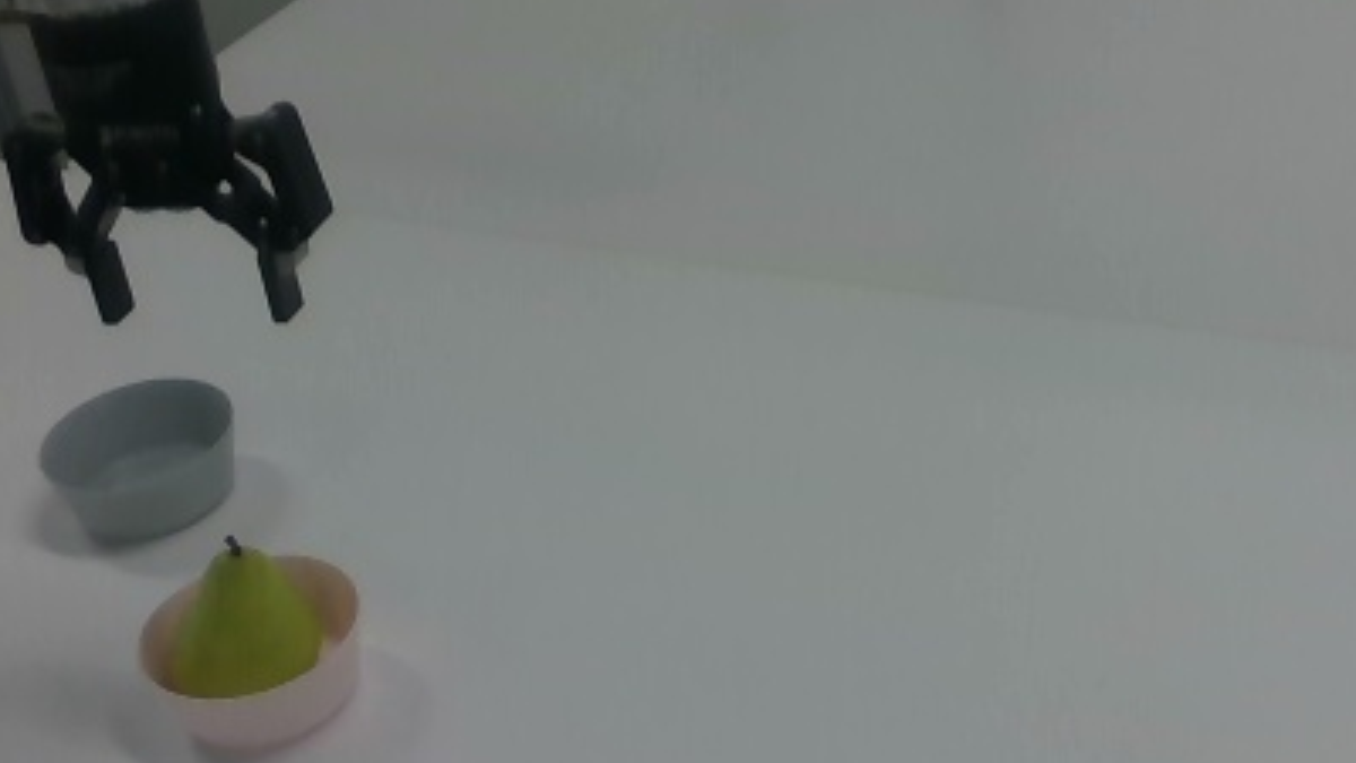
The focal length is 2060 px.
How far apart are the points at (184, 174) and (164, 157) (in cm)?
1.2
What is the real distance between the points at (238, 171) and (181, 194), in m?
0.030
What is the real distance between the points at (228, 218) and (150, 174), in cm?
4.3
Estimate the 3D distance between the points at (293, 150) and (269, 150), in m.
0.019
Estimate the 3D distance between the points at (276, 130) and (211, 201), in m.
0.047
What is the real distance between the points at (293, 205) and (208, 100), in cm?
6.1
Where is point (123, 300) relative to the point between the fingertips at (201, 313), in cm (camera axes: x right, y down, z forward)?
-4.1, -0.7, 1.1
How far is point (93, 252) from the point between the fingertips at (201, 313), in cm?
5.9
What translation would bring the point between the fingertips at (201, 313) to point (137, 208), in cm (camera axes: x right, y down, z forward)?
-2.2, -4.9, -3.5
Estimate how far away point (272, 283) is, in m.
0.973
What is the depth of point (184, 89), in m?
0.927
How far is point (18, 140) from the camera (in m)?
0.967
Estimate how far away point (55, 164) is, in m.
0.978
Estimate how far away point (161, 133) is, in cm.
94.7
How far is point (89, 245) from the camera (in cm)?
98.8
